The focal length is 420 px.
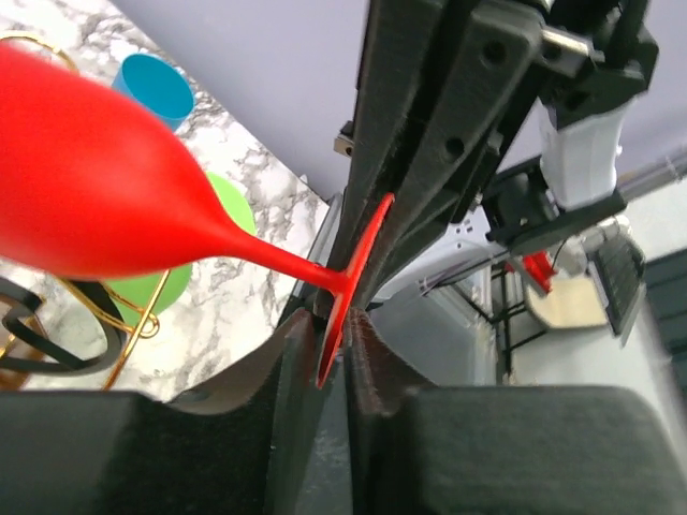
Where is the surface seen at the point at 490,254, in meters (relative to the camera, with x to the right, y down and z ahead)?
(0.171, -0.010, 0.505)

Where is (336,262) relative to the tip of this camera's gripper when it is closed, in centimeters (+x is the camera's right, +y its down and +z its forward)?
(0.3, -1.9, 1.4)

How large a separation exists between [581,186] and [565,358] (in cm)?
256.0

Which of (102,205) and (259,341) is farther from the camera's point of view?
(259,341)

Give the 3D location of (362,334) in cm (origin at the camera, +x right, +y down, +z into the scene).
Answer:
(0.4, 1.9, 11.3)

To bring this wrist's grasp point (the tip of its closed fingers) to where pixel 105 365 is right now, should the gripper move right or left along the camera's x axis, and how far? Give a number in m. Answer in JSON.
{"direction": "left", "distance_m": 0.177}

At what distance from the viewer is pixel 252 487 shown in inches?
2.45

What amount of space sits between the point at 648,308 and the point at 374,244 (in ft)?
8.961

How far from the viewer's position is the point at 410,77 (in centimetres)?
14.5

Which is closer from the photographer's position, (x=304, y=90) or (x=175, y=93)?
(x=175, y=93)

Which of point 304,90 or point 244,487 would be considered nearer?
point 244,487

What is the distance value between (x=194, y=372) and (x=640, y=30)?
1.745ft

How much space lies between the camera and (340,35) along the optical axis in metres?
0.671

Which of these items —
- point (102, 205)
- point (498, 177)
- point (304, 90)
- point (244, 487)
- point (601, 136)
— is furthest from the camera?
point (304, 90)

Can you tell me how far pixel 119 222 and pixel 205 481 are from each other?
0.323 feet

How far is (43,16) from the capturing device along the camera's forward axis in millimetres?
582

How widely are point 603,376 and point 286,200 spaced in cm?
235.4

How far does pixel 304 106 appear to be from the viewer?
769 mm

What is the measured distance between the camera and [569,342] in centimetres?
262.6

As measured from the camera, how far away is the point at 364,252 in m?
0.150

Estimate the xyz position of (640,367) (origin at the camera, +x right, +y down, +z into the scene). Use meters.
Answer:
(1.566, 0.558, 2.225)

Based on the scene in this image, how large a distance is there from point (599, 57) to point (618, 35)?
0.013 metres

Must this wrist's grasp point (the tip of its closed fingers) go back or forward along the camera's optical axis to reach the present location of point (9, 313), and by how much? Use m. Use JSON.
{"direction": "forward", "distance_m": 0.145}

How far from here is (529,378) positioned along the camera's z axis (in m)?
2.725

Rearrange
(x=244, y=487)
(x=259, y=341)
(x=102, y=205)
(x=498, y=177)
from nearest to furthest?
(x=244, y=487)
(x=102, y=205)
(x=498, y=177)
(x=259, y=341)

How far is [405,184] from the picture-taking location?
15.6 centimetres

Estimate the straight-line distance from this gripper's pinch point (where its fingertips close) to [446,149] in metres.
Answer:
0.073
